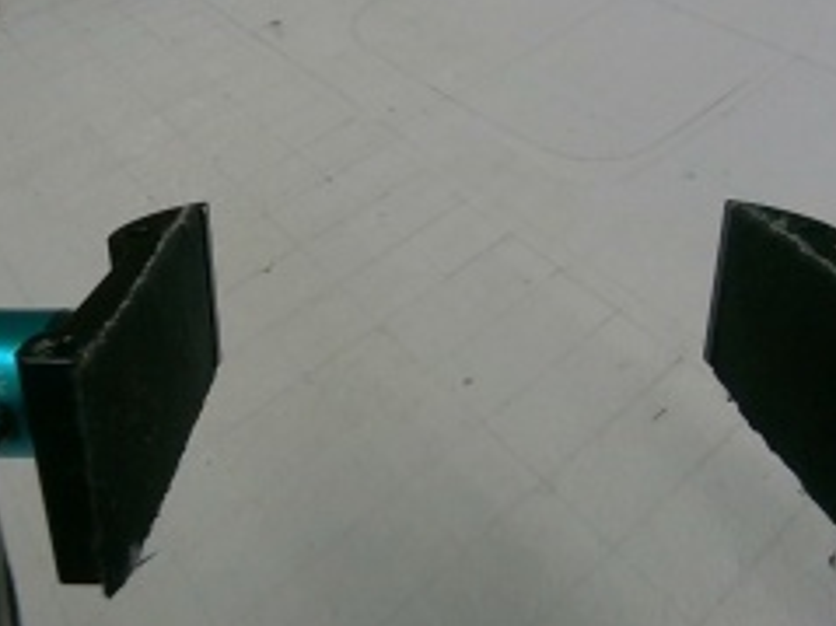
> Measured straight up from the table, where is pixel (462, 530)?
0.0 inches.
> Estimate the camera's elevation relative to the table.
6.3 inches.
